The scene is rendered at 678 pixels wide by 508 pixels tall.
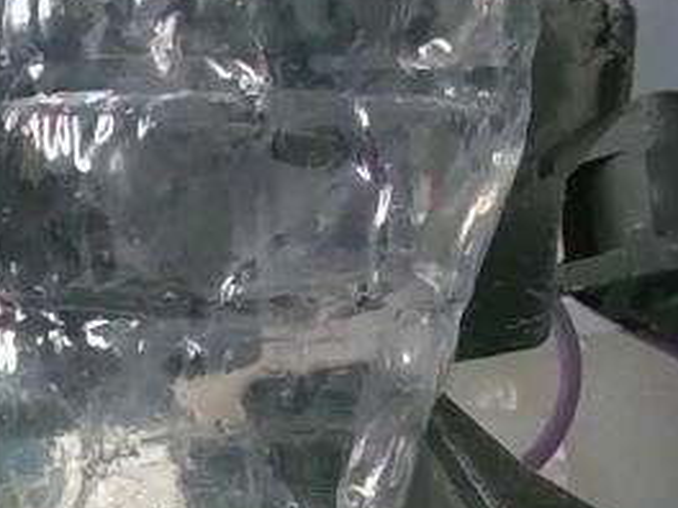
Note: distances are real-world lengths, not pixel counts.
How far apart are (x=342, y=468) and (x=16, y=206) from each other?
1.88 inches

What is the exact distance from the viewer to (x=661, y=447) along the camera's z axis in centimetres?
61.4

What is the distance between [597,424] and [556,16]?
1.880 feet

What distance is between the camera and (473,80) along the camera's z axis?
125 mm

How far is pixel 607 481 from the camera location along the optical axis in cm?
65.4

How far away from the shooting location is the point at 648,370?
2.071 ft

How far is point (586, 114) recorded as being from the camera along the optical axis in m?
0.132

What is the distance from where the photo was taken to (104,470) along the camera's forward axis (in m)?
0.127

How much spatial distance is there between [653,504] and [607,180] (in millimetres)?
252

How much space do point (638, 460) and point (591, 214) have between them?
0.245 meters

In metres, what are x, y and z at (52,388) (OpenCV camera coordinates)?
(-0.033, 0.016, 0.126)

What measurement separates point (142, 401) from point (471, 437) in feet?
0.120

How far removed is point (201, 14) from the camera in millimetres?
120

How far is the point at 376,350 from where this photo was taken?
125mm

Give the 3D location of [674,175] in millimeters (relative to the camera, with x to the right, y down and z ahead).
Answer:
(121, -29, 421)

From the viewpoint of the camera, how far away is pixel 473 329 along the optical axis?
0.726 ft

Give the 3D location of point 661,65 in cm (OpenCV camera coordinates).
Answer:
(18.5, -11.0, 66.7)
